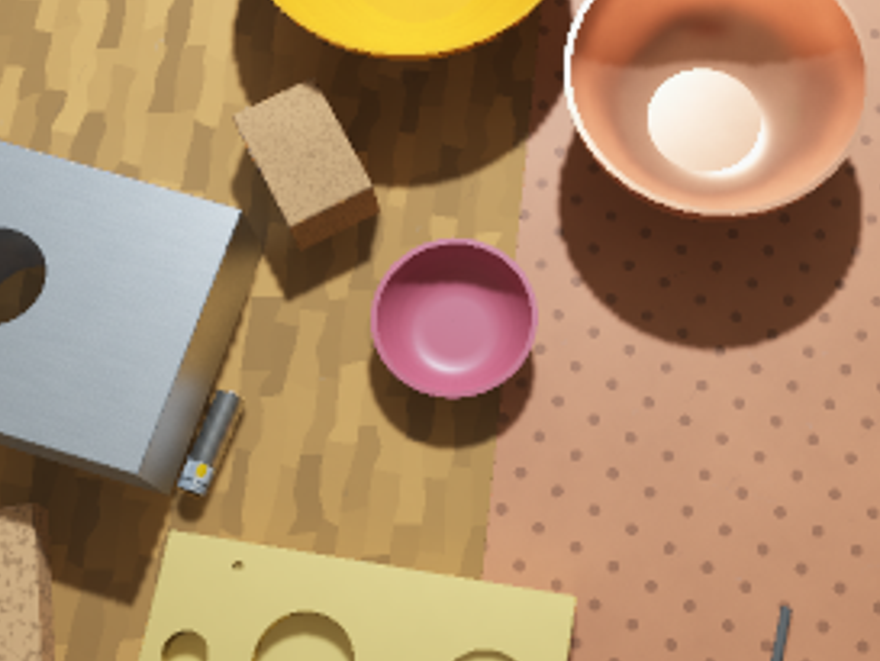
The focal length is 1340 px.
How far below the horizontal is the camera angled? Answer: 73 deg.
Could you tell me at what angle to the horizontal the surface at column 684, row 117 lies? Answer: 0 deg.
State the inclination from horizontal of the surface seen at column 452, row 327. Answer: 0 deg.
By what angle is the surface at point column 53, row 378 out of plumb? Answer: 90 deg.
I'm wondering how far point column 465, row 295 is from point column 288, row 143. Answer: 11.5 centimetres.
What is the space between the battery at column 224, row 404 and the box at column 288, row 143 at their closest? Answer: 8.1 centimetres.
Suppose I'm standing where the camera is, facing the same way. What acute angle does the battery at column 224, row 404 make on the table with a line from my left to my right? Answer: 70 deg.
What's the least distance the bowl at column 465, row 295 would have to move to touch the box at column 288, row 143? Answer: 3.4 centimetres.
